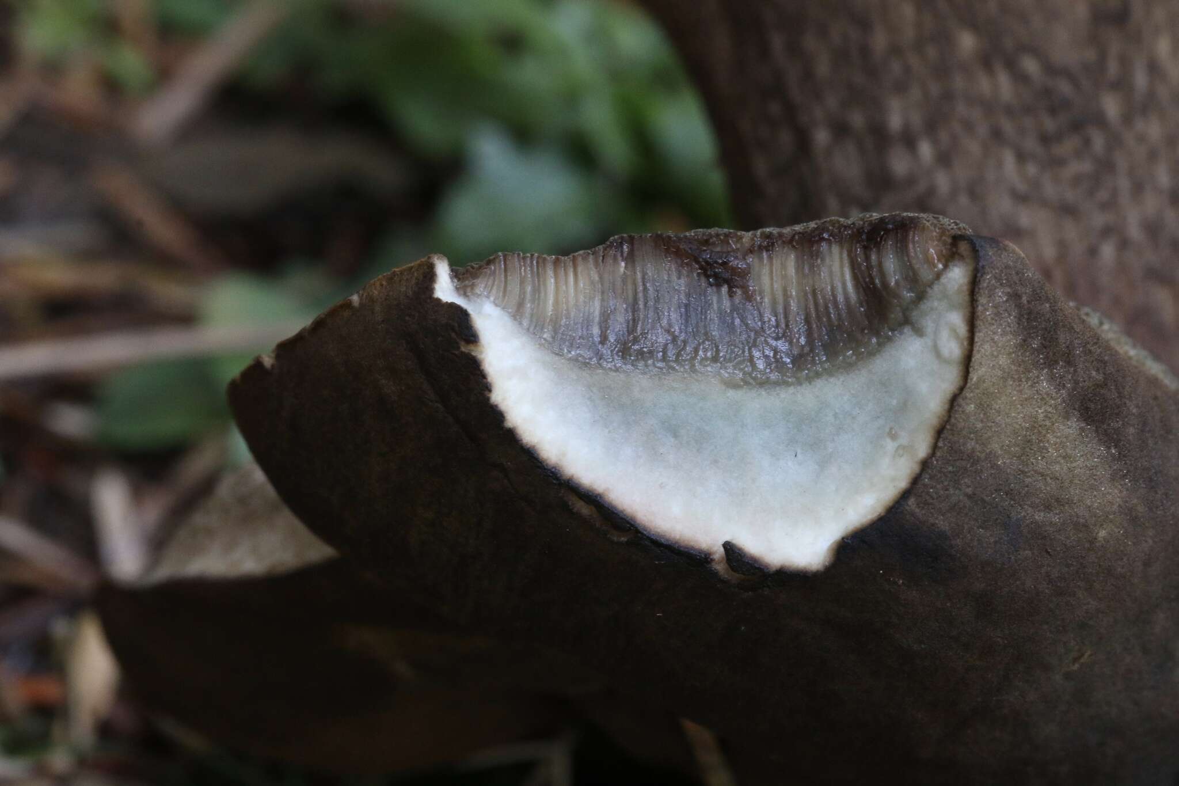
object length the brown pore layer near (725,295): 0.04 m
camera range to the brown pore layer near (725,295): 0.13 m
